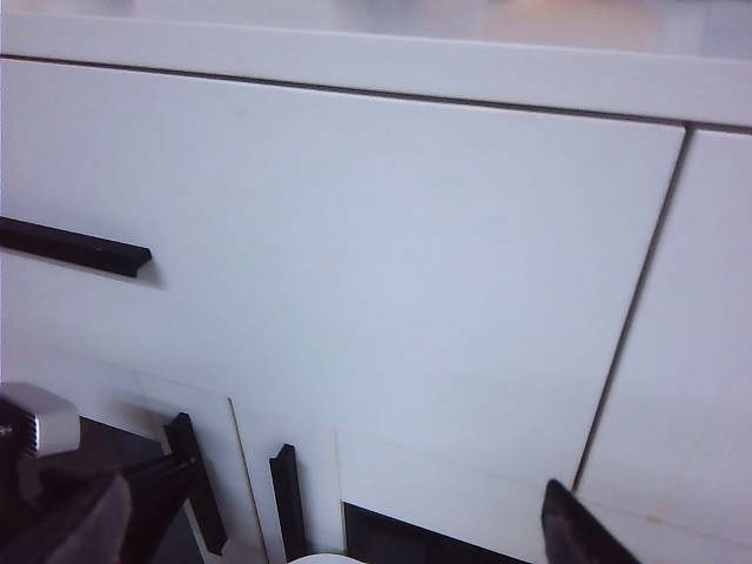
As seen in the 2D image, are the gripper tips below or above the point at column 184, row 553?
above
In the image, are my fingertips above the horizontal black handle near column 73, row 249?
no
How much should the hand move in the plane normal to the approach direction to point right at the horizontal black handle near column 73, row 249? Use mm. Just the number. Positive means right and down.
(-150, 46)
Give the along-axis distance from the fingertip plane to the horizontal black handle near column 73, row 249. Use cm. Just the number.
17.3
